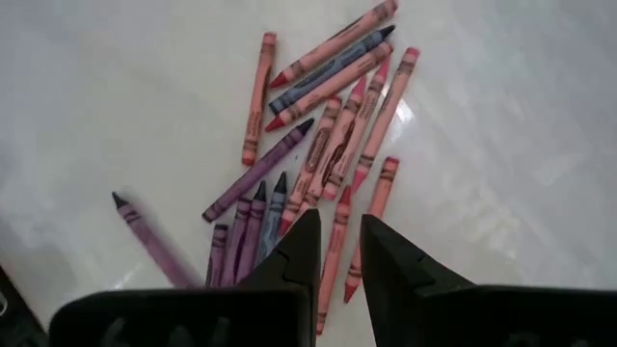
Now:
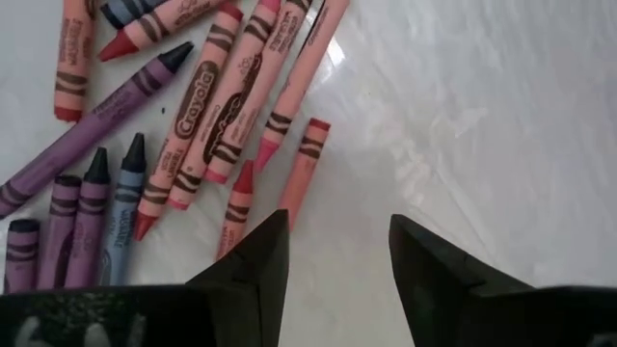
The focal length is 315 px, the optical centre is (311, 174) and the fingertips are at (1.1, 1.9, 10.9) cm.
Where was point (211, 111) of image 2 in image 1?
[326, 155]
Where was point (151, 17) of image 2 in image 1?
[293, 106]
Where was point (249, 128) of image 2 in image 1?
[348, 165]
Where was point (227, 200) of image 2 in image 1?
[334, 211]
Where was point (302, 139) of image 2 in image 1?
[381, 170]
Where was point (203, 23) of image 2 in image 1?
[320, 106]
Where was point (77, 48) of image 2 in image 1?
[256, 126]
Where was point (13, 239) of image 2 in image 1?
[216, 234]
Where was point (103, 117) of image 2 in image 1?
[266, 162]
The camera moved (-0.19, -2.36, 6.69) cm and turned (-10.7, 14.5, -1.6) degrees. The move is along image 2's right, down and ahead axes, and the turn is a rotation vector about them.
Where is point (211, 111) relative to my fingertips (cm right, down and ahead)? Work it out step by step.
Same point in image 1: (326, 155)
Lens distortion: small
Corrected for the turn = (326, 155) rotated by (10.7, -14.5, 1.6) degrees = (246, 93)
Parallax in x = 246 - 211 = 35 px
Pixels from centre = 246 - 311 = -65 px
Depth = (focal length × move right - pixels from centre × move ahead) / parallax = (315 × (-0.19) - (-65) × 6.69) / 35 = (-59.85 - (-434.85)) / 35 = 375 / 35 = 10.7 cm
Right of the camera = (x - centre x) × depth / focal length = (211 - 311) × 10.7 / 315 = -3.4 cm
Down from the camera = (y - centre y) × depth / focal length = (111 - 174) × 10.7 / 315 = -2.1 cm
From the fingertips = (right, down, depth) - fingertips = (-3.4, -2.1, 10.7) - (1.1, 1.9, 10.9) = (-4.5, -4.0, -0.2) cm
Would closing now pinch that exact spot? no
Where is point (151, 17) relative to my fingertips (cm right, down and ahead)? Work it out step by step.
Same point in image 1: (293, 106)
Lens distortion: small
Corrected for the turn = (293, 106) rotated by (10.7, -14.5, 1.6) degrees = (209, 34)
Parallax in x = 209 - 151 = 58 px
Pixels from centre = 209 - 311 = -102 px
Depth = (focal length × move right - pixels from centre × move ahead) / parallax = (315 × (-0.19) - (-102) × 6.69) / 58 = (-59.85 - (-682.38)) / 58 = 622.53 / 58 = 10.7 cm
Right of the camera = (x - centre x) × depth / focal length = (151 - 311) × 10.7 / 315 = -5.4 cm
Down from the camera = (y - centre y) × depth / focal length = (17 - 174) × 10.7 / 315 = -5.3 cm
From the fingertips = (right, down, depth) - fingertips = (-5.4, -5.3, 10.7) - (1.1, 1.9, 10.9) = (-6.5, -7.2, -0.2) cm
Would closing now pinch that exact spot? no
